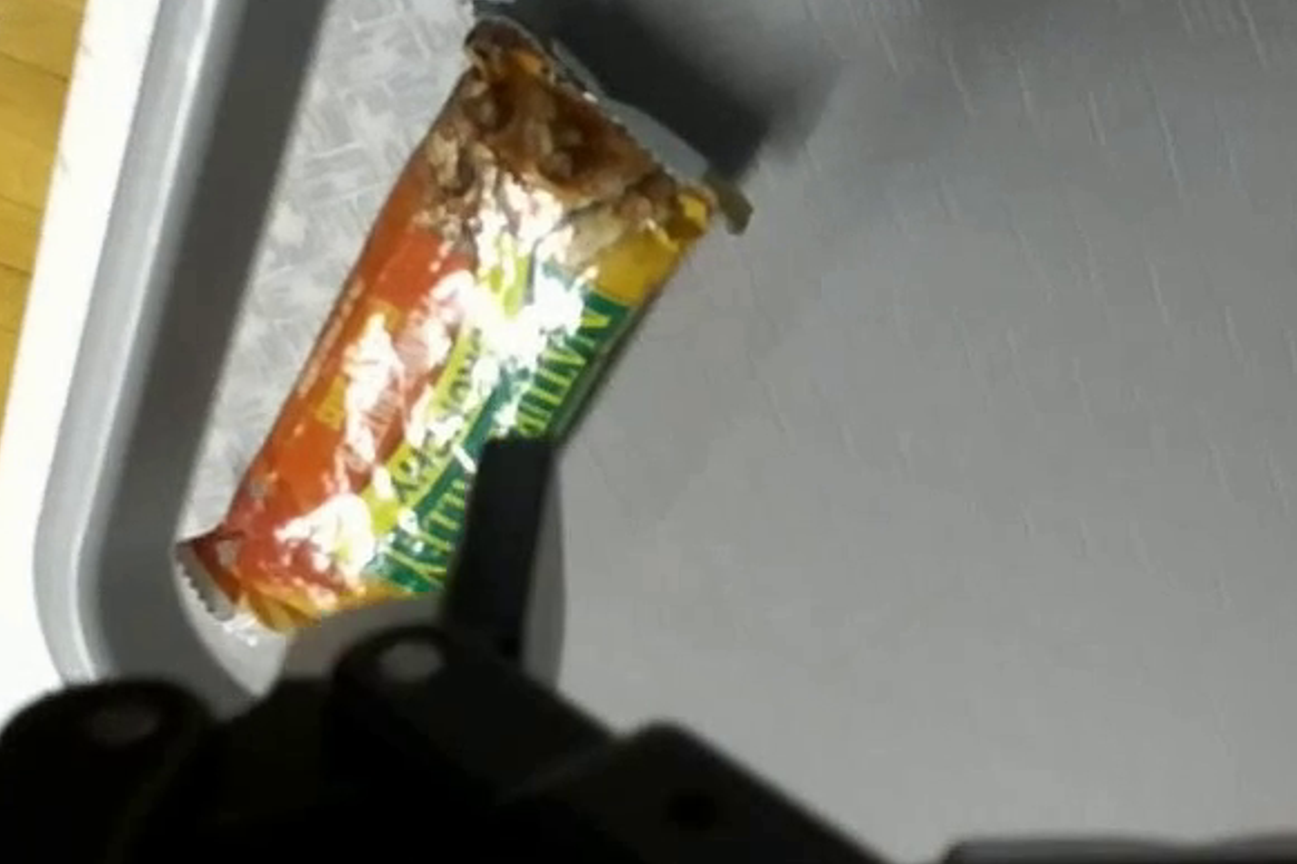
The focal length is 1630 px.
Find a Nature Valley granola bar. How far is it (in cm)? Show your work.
Position in the image: (434, 367)
Edges: (338, 301), (567, 425)
Size in pixels = √((567 − 338)² + (425 − 301)²) = 260 px
True size ≈ 4.0 cm
Depth = focal length × true size ÷ size in pixels = 1630 × 4.0 ÷ 260 = 25.1 cm
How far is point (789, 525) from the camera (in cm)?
28.5
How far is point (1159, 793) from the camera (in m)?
0.302
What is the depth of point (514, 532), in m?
0.135
